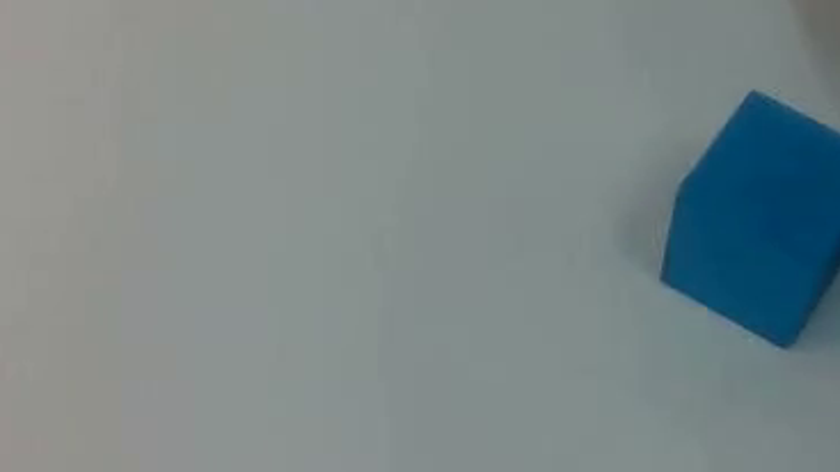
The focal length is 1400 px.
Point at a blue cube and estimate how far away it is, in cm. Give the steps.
Location: (777, 195)
Opposite edges: (714, 310), (816, 123)
Apparent span = sqrt((816 - 714)**2 + (310 - 123)**2) = 213 px
Real span ~ 6.6 cm
Depth = focal length * real span / apparent span = 1400 * 6.6 / 213 = 43.4 cm
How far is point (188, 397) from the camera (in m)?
0.426
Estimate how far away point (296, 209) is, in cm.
46.3
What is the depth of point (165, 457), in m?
0.416
